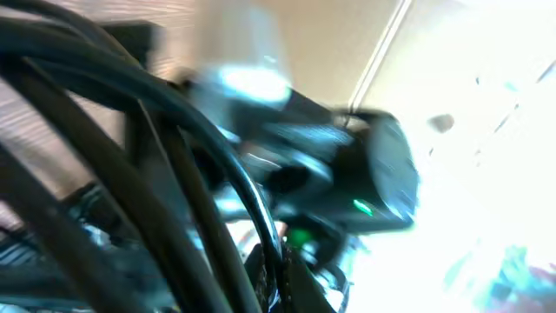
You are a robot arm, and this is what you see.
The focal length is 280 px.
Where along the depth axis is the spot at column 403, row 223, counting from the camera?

Around 16.4 centimetres.

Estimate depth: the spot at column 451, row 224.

98.6 centimetres, roughly.

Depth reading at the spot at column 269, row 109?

Estimated at 9.3 centimetres.

